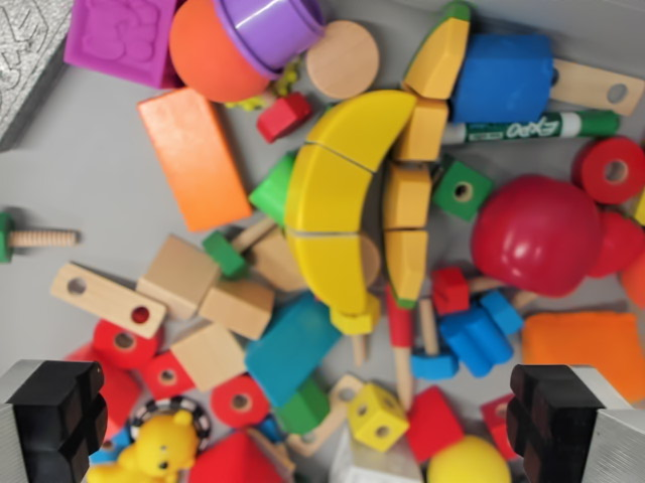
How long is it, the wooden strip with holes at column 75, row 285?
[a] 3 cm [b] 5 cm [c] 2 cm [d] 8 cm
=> d
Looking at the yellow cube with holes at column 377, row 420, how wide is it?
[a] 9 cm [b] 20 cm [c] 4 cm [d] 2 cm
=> c
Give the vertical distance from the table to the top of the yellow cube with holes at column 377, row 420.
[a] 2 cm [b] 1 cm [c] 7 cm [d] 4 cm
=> d
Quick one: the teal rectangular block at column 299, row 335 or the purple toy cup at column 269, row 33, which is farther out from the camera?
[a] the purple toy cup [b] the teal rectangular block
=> b
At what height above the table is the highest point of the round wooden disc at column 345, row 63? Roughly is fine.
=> 5 cm
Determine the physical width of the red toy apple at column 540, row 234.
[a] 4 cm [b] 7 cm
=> b
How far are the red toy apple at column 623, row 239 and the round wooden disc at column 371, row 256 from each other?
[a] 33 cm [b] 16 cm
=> b
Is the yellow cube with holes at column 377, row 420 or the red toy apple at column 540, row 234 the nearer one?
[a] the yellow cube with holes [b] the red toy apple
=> b
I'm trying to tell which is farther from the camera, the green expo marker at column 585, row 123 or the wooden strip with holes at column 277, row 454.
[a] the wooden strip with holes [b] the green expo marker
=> a
